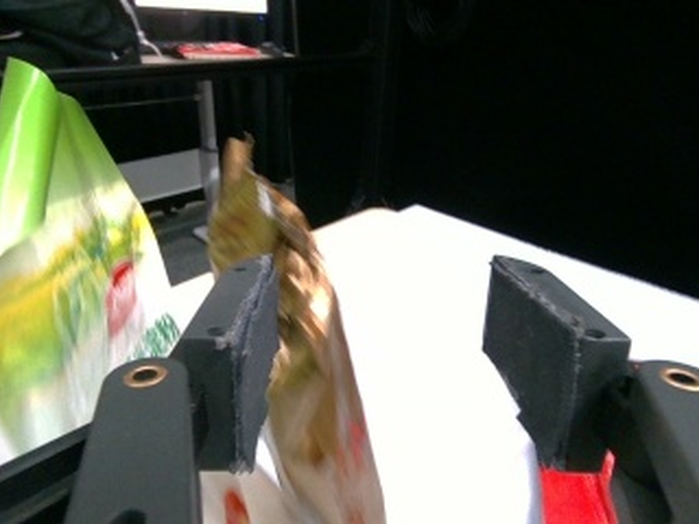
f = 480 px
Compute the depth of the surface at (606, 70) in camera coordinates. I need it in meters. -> Approximately 1.136 meters.
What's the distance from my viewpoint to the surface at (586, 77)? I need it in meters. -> It's about 1.169 meters away.
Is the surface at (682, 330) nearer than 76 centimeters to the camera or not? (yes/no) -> Yes.
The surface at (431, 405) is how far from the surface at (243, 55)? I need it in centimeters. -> Looks like 115.0 centimeters.
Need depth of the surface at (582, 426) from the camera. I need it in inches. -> I'd estimate 3.0 inches.
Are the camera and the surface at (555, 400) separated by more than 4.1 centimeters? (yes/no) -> Yes.
